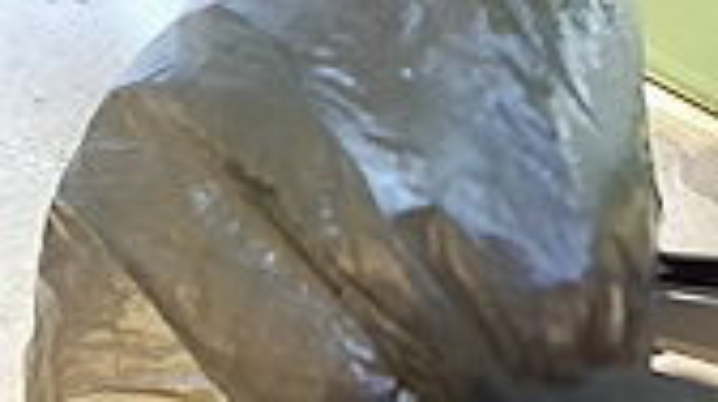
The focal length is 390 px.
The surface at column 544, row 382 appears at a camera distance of 0.116 m.
